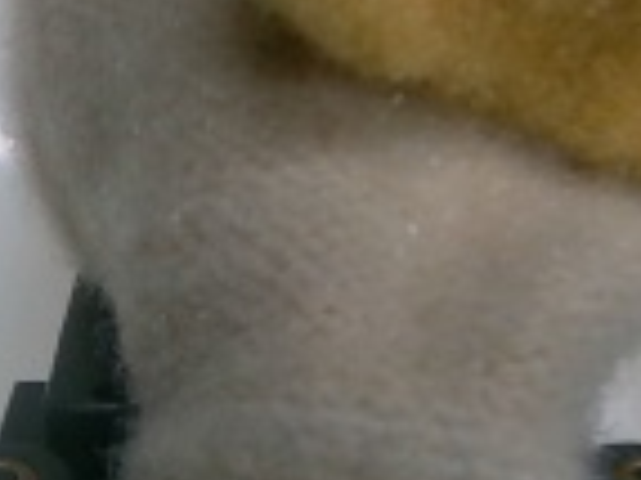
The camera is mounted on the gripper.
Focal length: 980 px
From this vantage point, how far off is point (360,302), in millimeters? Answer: Around 69 millimeters
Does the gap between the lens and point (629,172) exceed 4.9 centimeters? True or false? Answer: True
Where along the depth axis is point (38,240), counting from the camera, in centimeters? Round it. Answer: Around 17 centimeters
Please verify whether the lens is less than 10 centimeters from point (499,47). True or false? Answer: True
